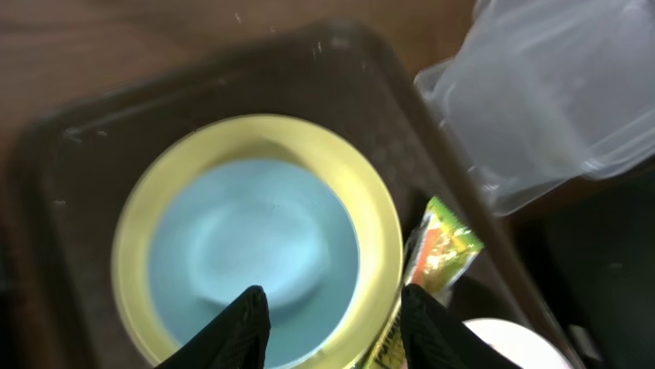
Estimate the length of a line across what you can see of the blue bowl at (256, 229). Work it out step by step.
Real span ≈ 13.9 cm
Opposite edges: (155, 232), (354, 285)
Apparent span = √((354 - 155)² + (285 - 232)²) = 206 px
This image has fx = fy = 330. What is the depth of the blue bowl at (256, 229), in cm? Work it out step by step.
Depth = focal length · real span / apparent span = 330 · 13.9 / 206 = 22.3 cm
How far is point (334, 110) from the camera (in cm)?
27.3
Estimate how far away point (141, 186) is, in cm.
21.4
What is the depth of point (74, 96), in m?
0.25
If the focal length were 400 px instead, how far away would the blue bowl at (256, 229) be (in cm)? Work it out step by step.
Depth = focal length · real span / apparent span = 400 · 13.9 / 206 = 27.0 cm
